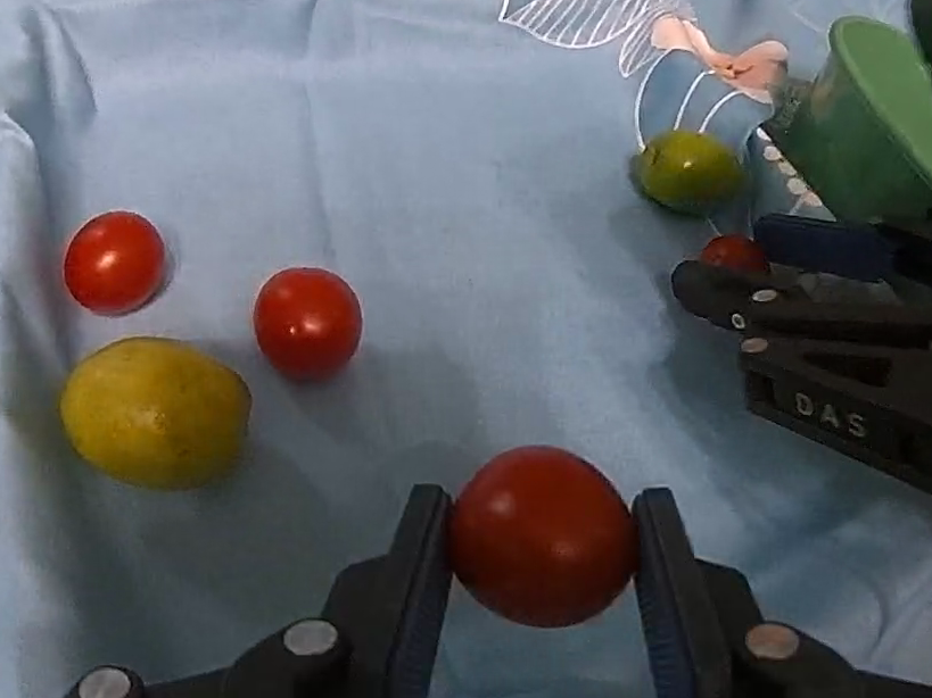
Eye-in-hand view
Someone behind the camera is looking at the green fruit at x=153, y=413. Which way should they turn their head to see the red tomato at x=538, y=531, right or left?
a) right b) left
a
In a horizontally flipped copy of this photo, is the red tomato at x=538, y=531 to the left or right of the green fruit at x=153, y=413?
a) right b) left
b
